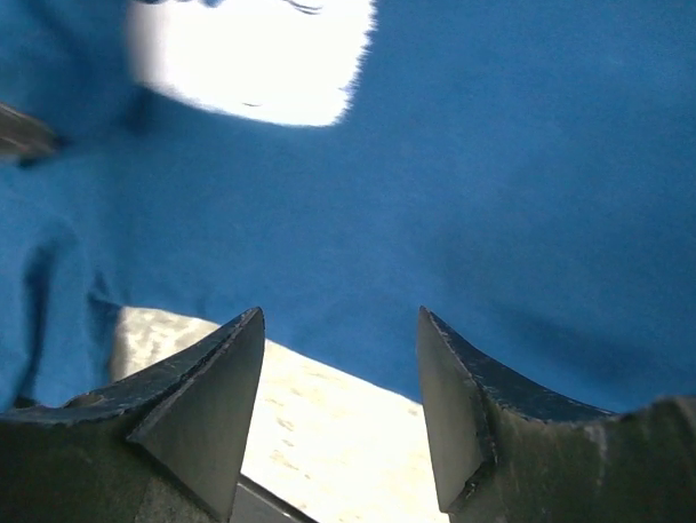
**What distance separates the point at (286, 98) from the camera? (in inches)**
8.4 in

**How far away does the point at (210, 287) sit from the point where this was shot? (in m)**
0.258 m

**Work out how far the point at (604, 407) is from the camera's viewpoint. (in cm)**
18.8 cm

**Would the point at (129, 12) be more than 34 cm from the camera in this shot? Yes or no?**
No

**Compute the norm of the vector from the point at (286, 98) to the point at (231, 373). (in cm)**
14.6 cm

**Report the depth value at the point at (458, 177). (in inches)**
7.5 in

